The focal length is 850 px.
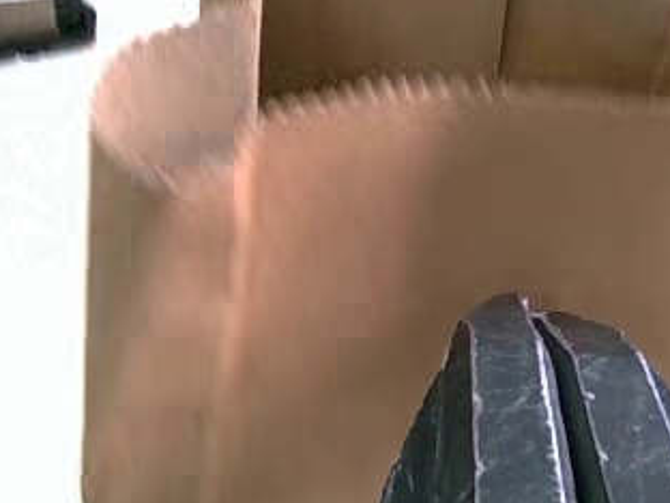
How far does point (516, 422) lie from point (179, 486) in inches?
1.88

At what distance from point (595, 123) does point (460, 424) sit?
0.135 ft

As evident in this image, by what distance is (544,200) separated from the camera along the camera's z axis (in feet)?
0.313

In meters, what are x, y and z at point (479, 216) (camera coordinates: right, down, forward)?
(0.017, -0.004, 0.098)

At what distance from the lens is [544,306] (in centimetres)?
9.7

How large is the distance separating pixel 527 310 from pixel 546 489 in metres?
0.026

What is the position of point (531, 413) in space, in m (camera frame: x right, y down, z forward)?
(0.016, 0.013, 0.068)

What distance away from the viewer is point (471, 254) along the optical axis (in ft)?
0.325

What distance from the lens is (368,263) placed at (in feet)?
0.323

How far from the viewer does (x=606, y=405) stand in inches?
2.69

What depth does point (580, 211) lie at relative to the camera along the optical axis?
3.74 inches

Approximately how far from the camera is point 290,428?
0.104 m

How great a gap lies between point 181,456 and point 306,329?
1.9 centimetres

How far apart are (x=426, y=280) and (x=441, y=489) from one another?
0.128ft

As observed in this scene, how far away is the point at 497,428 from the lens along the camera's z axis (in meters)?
0.067

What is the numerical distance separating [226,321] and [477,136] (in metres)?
0.034

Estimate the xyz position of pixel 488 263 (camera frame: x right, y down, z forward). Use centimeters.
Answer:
(1.8, 0.1, 9.9)

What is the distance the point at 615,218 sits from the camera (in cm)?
9.4
